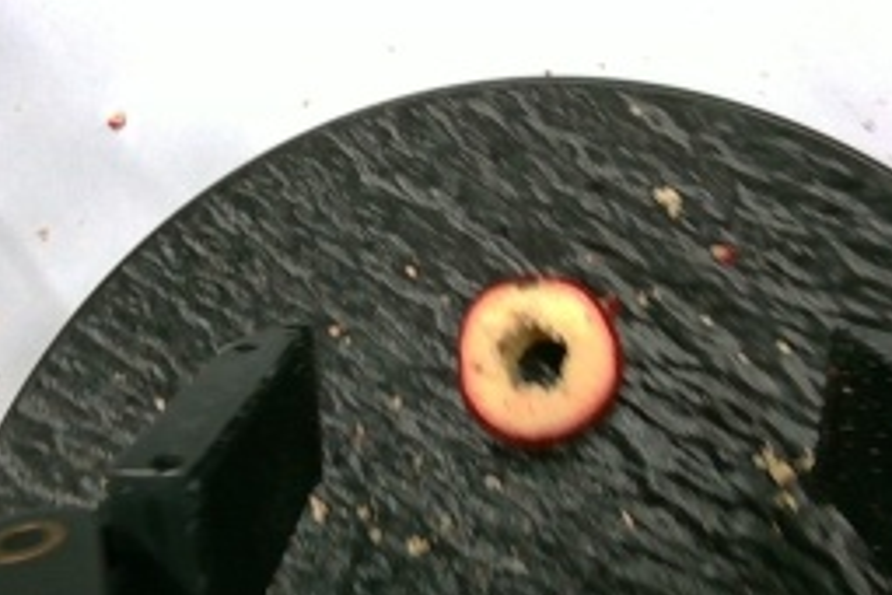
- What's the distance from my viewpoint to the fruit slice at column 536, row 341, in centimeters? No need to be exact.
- approx. 13cm
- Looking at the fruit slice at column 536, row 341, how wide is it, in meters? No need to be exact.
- approx. 0.03m
